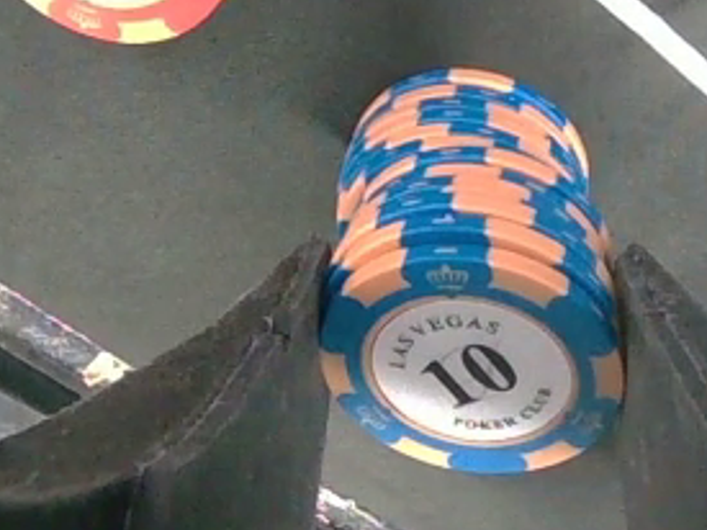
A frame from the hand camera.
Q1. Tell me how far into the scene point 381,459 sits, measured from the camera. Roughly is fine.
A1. about 23cm

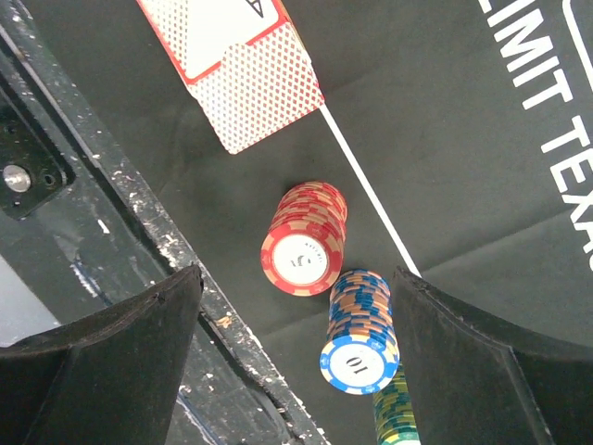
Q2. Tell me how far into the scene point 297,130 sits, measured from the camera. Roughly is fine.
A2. about 22cm

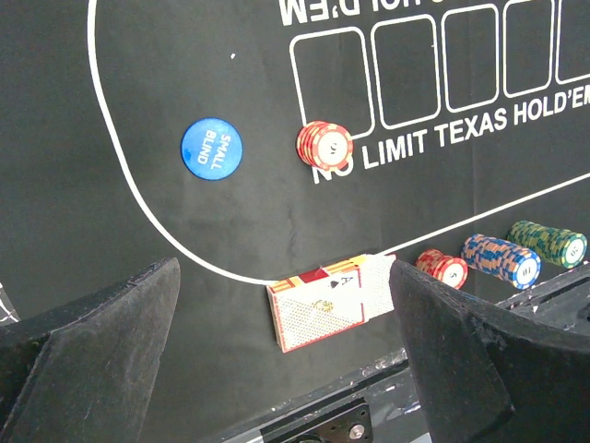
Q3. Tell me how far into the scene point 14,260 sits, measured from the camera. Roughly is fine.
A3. about 26cm

